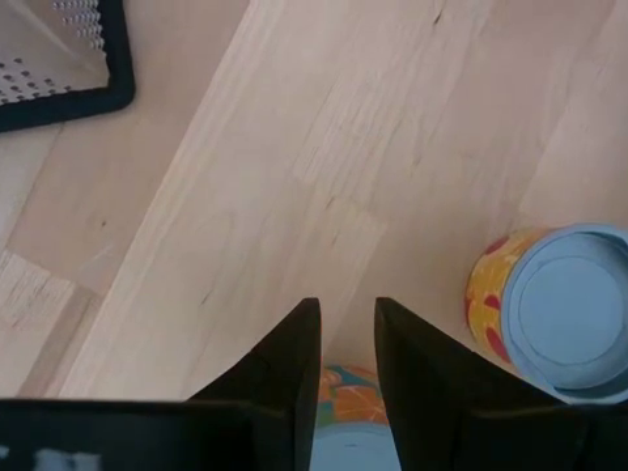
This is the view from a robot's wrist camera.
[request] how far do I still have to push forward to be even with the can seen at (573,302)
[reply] about 4.3 centimetres
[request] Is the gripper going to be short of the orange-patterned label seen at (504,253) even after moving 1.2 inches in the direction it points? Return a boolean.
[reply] true
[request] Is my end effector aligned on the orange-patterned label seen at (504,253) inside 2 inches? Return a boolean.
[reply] false
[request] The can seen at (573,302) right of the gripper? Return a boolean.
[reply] true
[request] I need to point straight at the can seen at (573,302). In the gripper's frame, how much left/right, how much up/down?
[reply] right: 8.9 centimetres, then down: 2.0 centimetres
